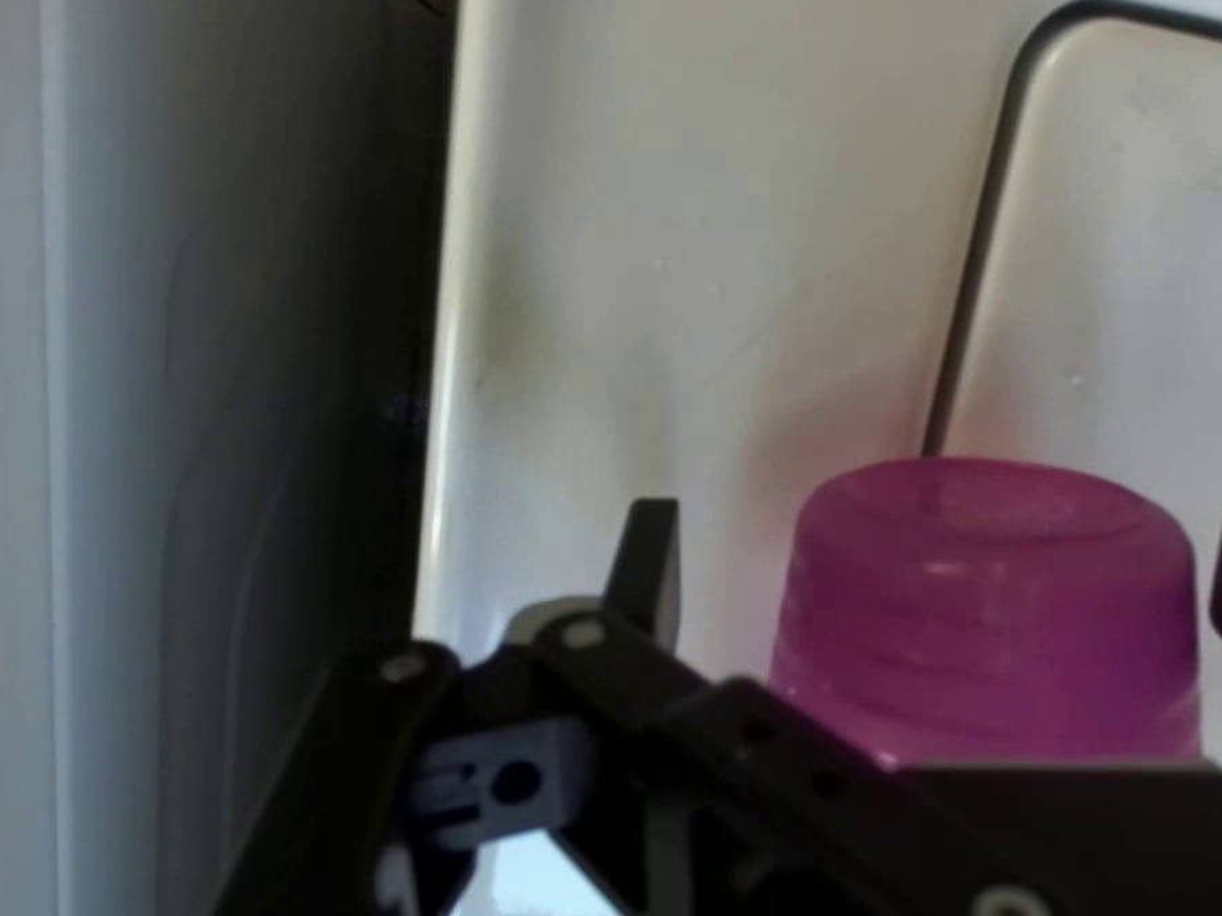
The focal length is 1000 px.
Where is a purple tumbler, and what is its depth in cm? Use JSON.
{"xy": [987, 620], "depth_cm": 14.0}
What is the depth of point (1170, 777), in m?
0.095
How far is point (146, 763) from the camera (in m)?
0.241
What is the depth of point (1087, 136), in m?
0.168
